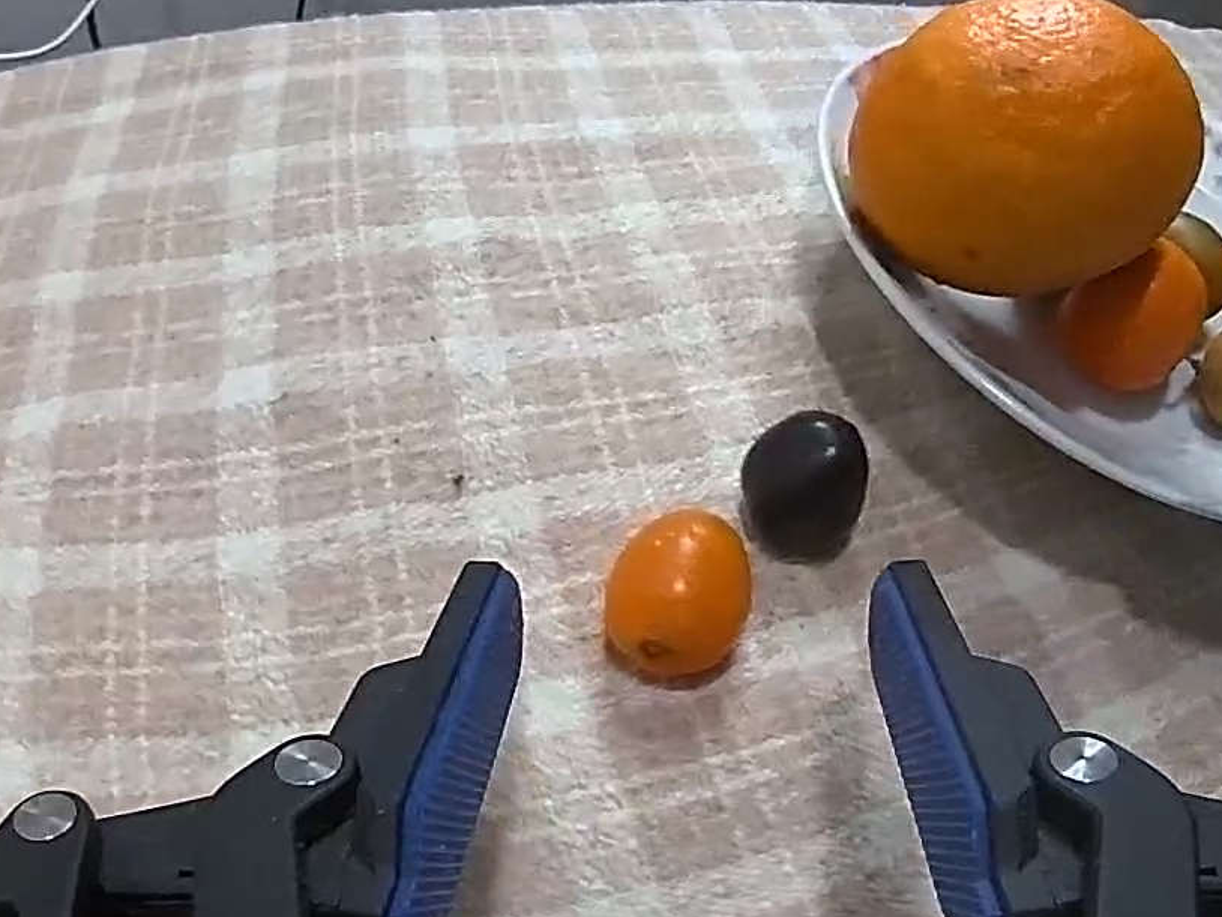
Input: In a list sorted by decreasing x-coordinate, would an object exactly at the image centre come after or before the dark fruit near (802, 478)? Format: JSON
Output: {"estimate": "after"}
Input: If every pixel's x were replaced by width minus x, which side would the dark fruit near (802, 478) land on, right or left? Format: JSON
Output: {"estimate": "left"}
